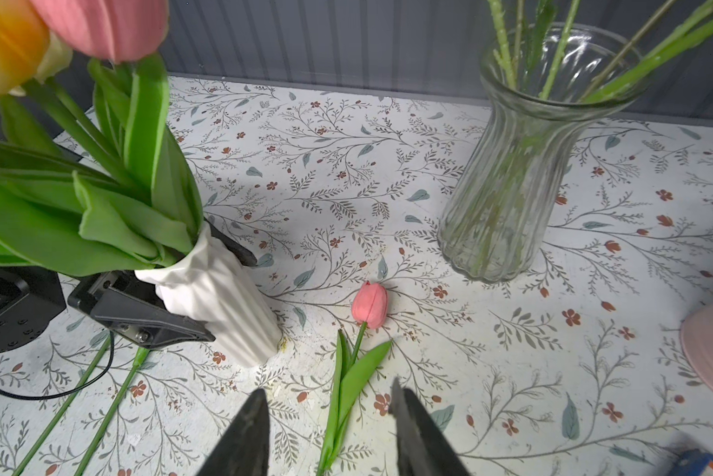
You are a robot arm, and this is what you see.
Determine whether the gripper is lined up with the white vase at (231, 312) to a tolerance of 5 centimeters.
=> No.
What is the separation between the fingertips and the pink tulip at (370, 305)?
=> Approx. 22.6 centimeters.
Would moving the gripper 19 centimeters in its pointing direction leave it still before the white vase at (231, 312)?
=> No.
